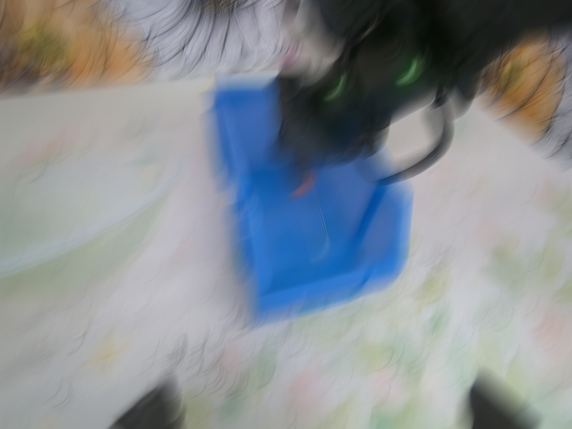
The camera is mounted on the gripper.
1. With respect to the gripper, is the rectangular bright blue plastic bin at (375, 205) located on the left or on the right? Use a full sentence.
To center on the rectangular bright blue plastic bin at (375, 205), the arm must translate right.
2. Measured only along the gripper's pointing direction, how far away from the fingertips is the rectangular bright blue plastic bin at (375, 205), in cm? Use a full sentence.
The remaining forward travel before the fingers are even with the rectangular bright blue plastic bin at (375, 205) is 23.4cm.
